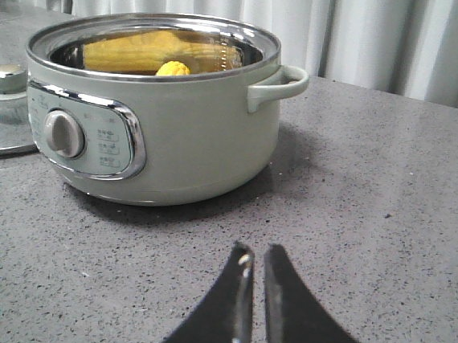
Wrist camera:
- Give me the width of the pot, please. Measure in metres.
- 0.220 metres
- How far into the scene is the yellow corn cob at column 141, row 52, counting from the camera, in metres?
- 0.459 metres
